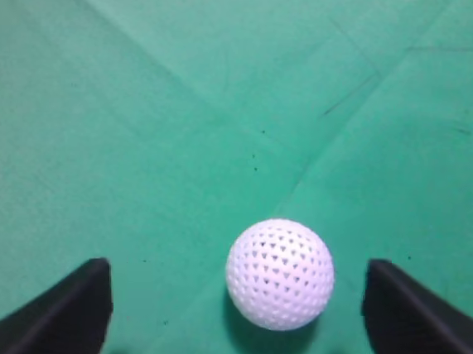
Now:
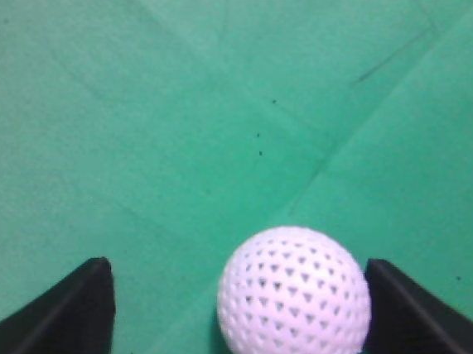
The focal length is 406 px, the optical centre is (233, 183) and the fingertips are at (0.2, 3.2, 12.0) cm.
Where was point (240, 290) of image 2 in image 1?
[240, 260]
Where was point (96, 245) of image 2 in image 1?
[138, 241]
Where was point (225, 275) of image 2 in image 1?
[231, 253]
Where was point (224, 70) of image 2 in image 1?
[226, 112]
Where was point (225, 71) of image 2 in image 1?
[228, 112]
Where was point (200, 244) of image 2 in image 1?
[213, 237]
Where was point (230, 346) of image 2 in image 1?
[235, 302]
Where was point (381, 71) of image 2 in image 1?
[341, 106]
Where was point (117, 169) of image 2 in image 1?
[152, 185]
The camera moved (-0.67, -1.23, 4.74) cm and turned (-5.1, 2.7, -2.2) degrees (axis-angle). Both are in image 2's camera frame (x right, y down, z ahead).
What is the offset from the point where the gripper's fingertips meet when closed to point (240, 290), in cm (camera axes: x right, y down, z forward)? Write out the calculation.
Match in image 1: (240, 260)
Lens distortion: small
Corrected for the turn = (240, 260) rotated by (5.1, -2.7, 2.2) degrees = (219, 223)
Disparity in y = 223 − 290 = -67 px
Pixels from centre = 223 − 183 = 40 px
Depth = (focal length × move down − pixels from centre × move ahead) ÷ disparity = (406 × (-1.23) − 40 × 4.74) ÷ (-67) = (-499.38 − 189.6) ÷ (-67) = -688.98 ÷ (-67) = 10.3 cm
Right of the camera = (x − centre x) × depth ÷ focal length = (240 − 233) × 10.3 ÷ 406 = 0.2 cm
Down from the camera = (y − centre y) × depth ÷ focal length = (290 − 183) × 10.3 ÷ 406 = 2.7 cm
From the fingertips = (right, down, depth) − fingertips = (0.2, 2.7, 10.3) − (0.2, 3.2, 12.0) = (0.0, -0.5, -1.7) cm
Between the fingers? maybe
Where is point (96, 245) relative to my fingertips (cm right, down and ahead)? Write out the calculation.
Match in image 1: (138, 241)
Lens distortion: small
Corrected for the turn = (138, 241) rotated by (5.1, -2.7, 2.2) degrees = (117, 201)
Disparity in y = 201 − 245 = -44 px
Pixels from centre = 201 − 183 = 18 px
Depth = (focal length × move down − pixels from centre × move ahead) ÷ disparity = (406 × (-1.23) − 18 × 4.74) ÷ (-44) = (-499.38 − 85.32) ÷ (-44) = -584.7 ÷ (-44) = 13.3 cm
Right of the camera = (x − centre x) × depth ÷ focal length = (96 − 233) × 13.3 ÷ 406 = -4.5 cm
Down from the camera = (y − centre y) × depth ÷ focal length = (245 − 183) × 13.3 ÷ 406 = 2.0 cm
From the fingertips = (right, down, depth) − fingertips = (-4.5, 2.0, 13.3) − (0.2, 3.2, 12.0) = (-4.7, -1.2, 1.3) cm
Between the fingers? no
